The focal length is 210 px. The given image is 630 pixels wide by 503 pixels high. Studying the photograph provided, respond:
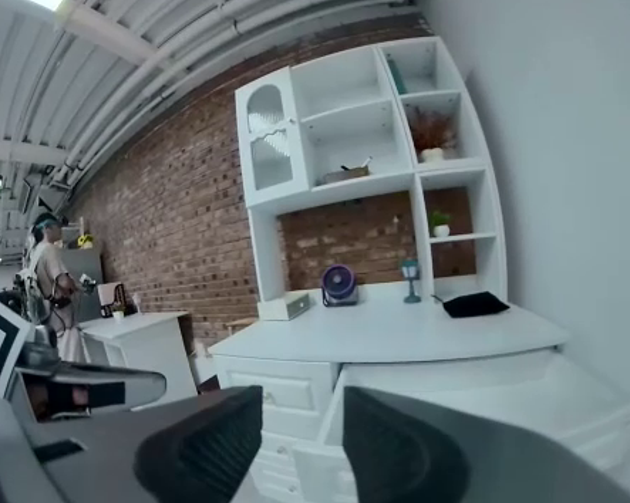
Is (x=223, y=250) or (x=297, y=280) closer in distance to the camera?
(x=297, y=280)

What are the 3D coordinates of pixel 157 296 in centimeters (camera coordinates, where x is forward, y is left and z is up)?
(153.9, 134.2, -35.1)

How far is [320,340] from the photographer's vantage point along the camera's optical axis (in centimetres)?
58.6

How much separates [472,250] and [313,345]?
92.0cm

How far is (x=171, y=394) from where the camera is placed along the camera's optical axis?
1.091m

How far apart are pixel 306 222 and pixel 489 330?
958 mm

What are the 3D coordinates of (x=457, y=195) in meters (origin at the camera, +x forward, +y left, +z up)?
(0.936, -0.676, 0.281)

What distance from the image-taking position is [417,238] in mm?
918

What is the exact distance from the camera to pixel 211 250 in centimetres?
137.0

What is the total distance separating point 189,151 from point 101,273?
1748 millimetres

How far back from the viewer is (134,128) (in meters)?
1.621

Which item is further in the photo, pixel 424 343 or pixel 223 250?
pixel 223 250

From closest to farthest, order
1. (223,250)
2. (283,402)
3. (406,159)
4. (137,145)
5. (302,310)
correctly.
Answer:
1. (283,402)
2. (406,159)
3. (302,310)
4. (223,250)
5. (137,145)

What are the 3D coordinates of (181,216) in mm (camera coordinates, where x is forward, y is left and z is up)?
(1445, 987, 281)

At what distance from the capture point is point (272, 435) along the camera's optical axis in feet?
1.729

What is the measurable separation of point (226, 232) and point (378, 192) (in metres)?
0.945

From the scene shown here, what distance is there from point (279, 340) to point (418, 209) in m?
0.698

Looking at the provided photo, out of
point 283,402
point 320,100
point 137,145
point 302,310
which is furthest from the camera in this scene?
point 137,145

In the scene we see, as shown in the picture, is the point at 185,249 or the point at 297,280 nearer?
the point at 297,280

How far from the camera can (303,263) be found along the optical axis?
1.194 m

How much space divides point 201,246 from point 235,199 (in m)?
0.417

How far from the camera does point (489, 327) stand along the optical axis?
0.481 metres

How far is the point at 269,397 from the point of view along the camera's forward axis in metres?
0.523
